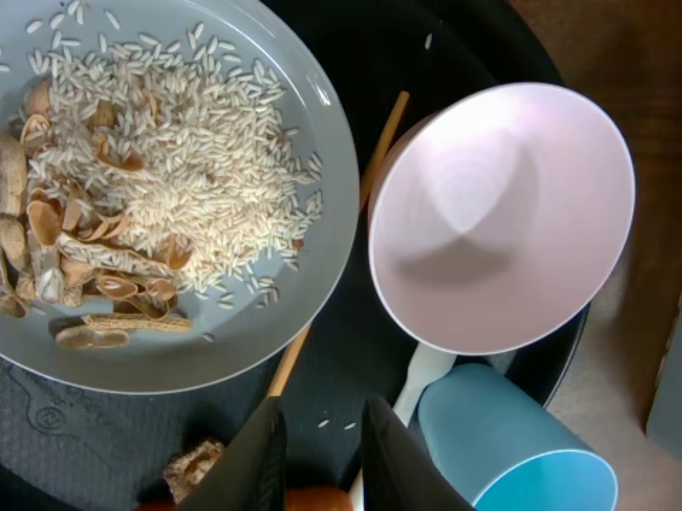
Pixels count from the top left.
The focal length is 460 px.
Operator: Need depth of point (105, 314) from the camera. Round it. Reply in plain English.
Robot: Approximately 0.21 m.
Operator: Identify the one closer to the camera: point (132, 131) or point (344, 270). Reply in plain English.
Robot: The closer one is point (132, 131).
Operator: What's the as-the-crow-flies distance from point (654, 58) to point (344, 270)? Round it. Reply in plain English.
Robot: Just about 0.19 m.
